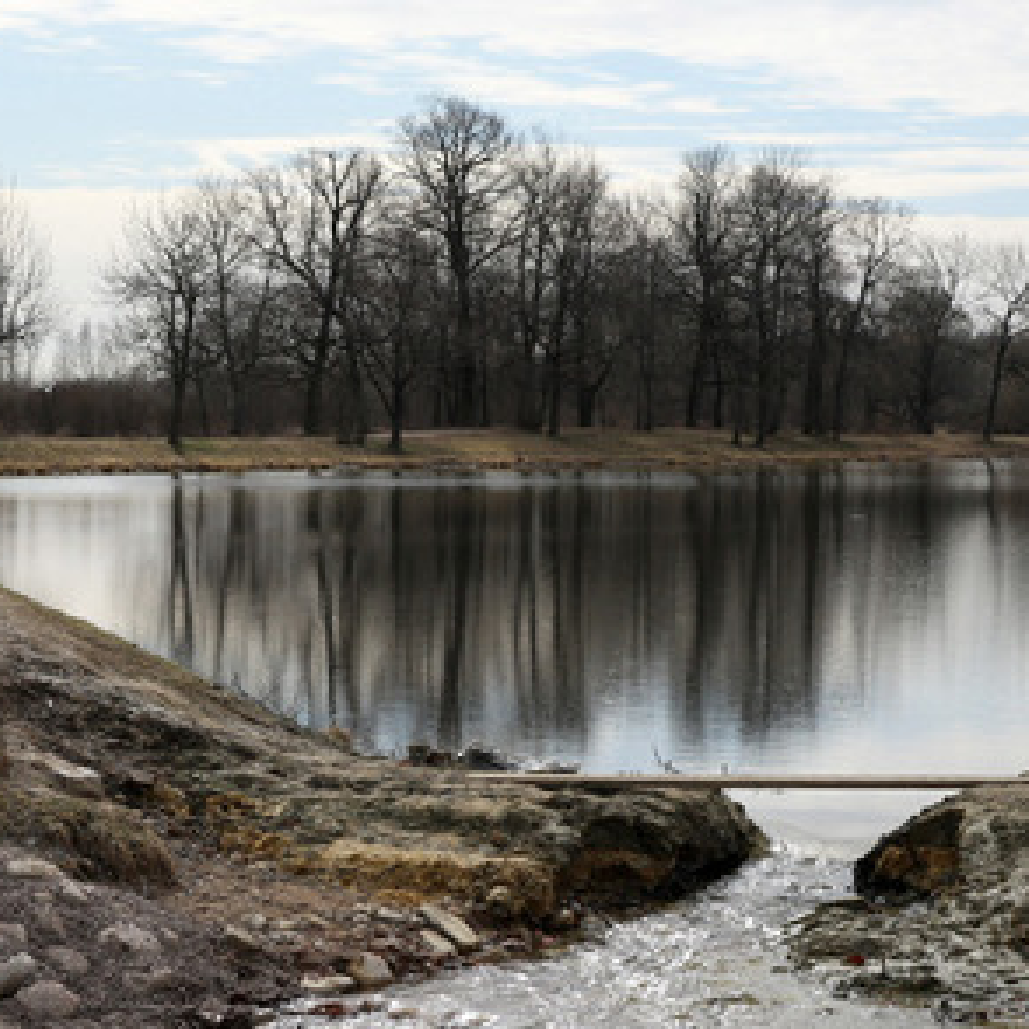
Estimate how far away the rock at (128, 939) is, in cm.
925.0
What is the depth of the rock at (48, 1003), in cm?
857.0
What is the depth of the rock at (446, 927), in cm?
1043.8
